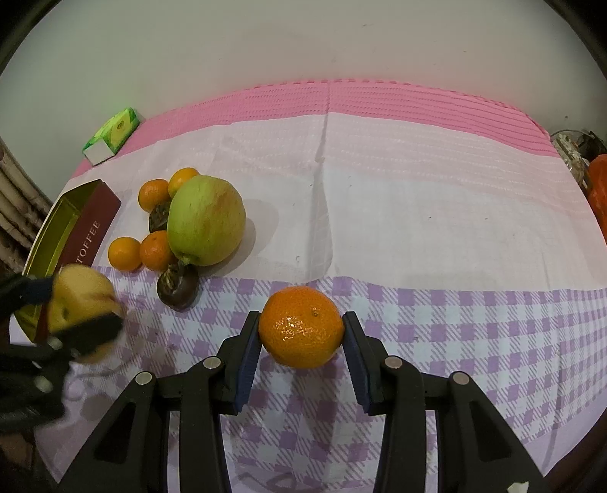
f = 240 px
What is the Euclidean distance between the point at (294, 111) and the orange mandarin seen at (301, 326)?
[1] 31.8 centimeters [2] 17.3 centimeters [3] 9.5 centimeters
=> 1
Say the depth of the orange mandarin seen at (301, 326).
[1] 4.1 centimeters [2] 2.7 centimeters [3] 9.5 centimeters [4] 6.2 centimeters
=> 3
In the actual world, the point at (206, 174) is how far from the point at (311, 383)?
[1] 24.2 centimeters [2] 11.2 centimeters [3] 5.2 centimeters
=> 1
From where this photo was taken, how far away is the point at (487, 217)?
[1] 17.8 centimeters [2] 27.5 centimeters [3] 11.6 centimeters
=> 1
